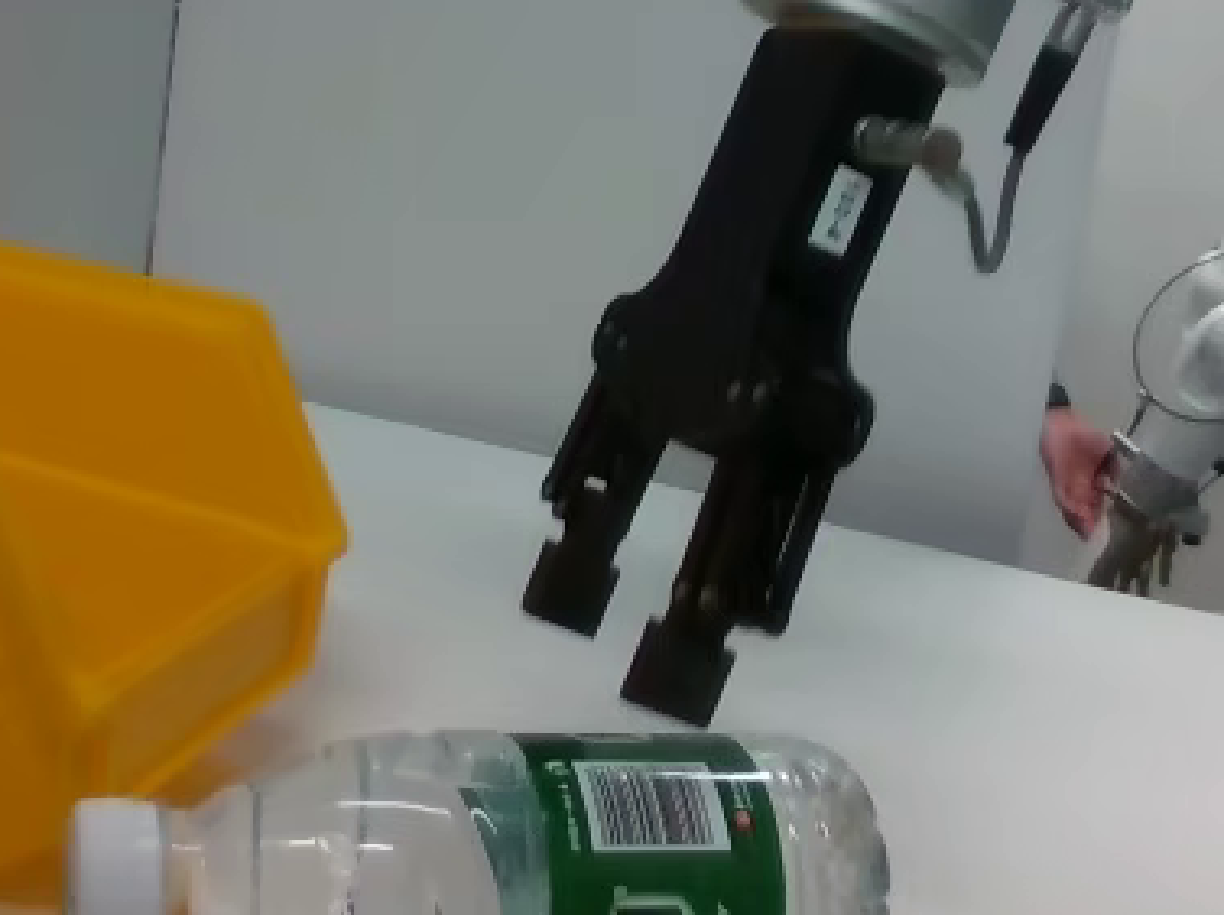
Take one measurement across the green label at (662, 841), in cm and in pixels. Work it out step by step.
Physical span ≈ 5.1 cm
Edge pixels: (547, 841), (777, 841)
Span in the image = 777 - 547 = 230 px
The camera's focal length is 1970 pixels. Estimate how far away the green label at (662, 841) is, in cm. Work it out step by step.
Distance = focal length * physical span / span in the image = 1970 * 5.1 / 230 = 43.7 cm
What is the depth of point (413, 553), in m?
0.72
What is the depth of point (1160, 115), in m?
2.64
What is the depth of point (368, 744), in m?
0.44
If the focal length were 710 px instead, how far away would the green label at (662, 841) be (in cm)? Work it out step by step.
Distance = focal length * physical span / span in the image = 710 * 5.1 / 230 = 15.7 cm
